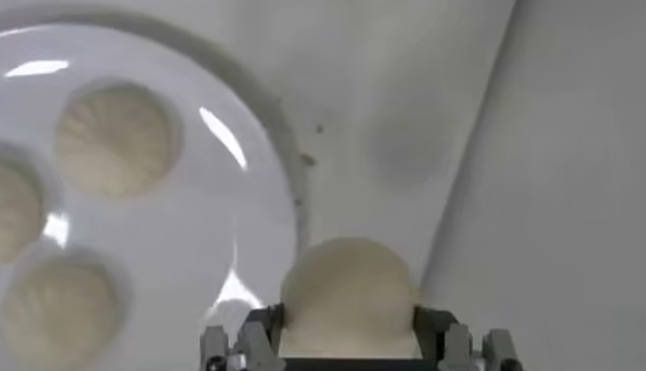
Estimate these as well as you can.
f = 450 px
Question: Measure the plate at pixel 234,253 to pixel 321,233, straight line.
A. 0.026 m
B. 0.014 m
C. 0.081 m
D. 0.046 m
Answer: C

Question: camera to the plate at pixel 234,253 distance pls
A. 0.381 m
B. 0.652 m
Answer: A

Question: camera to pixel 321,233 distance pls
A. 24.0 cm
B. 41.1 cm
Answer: B

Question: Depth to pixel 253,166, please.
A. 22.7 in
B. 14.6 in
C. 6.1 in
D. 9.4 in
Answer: B

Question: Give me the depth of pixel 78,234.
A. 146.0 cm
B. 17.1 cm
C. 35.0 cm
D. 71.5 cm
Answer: C

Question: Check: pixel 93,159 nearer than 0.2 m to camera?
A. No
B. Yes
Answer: A

